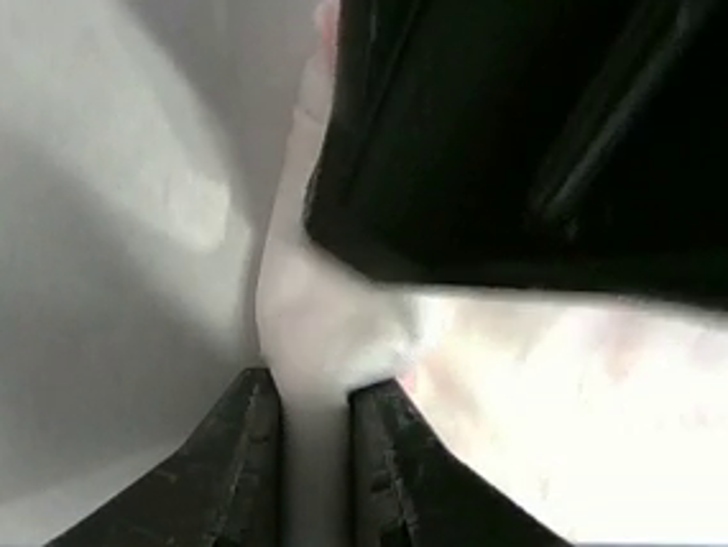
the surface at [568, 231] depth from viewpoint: 101 mm
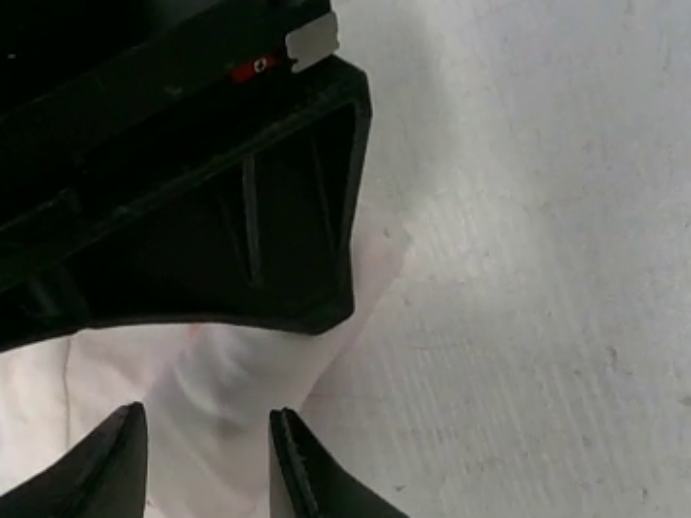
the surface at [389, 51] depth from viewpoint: 211 mm
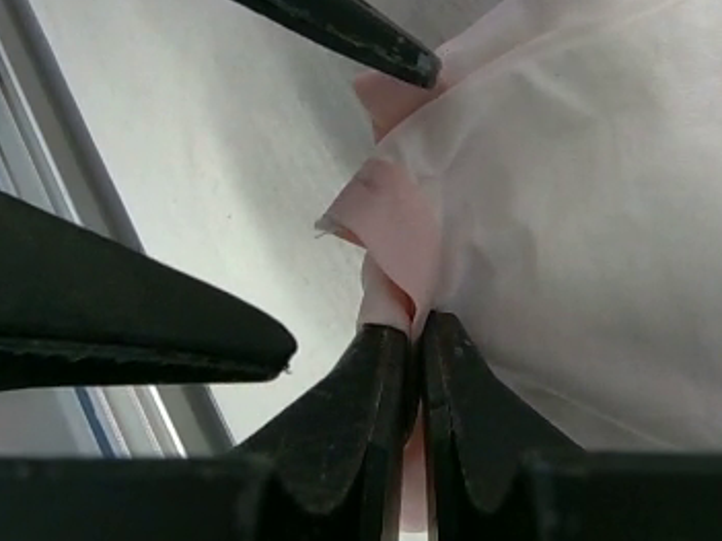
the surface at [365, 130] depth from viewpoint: 175 mm
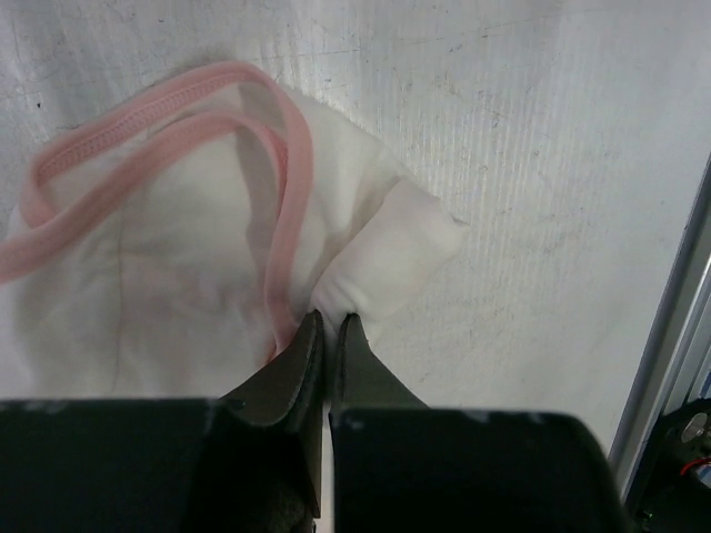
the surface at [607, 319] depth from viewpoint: 252 mm
